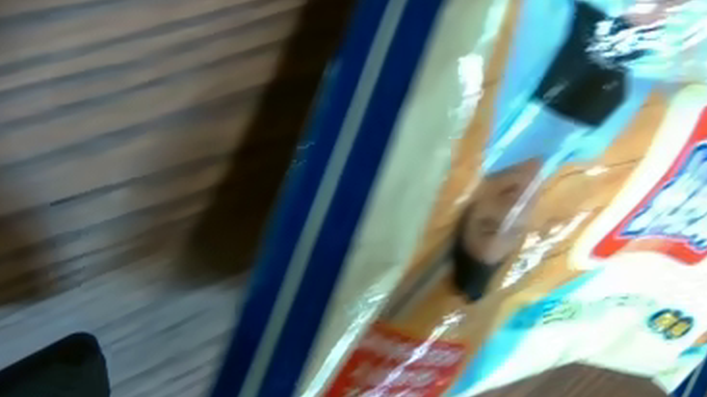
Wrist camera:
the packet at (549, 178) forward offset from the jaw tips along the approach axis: 3.3 centimeters
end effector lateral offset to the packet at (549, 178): 2.5 centimeters to the right
